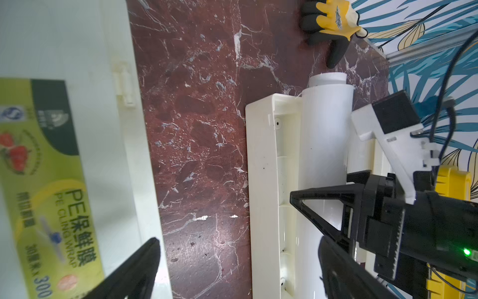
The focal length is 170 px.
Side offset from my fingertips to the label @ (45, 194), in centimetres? left: 10.2
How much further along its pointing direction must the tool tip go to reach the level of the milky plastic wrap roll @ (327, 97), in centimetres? 12.4
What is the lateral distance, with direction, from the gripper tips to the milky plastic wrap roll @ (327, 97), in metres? right: 0.098
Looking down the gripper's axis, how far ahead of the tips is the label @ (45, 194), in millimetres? 6
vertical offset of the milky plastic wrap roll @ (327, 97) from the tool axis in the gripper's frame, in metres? up: 0.053
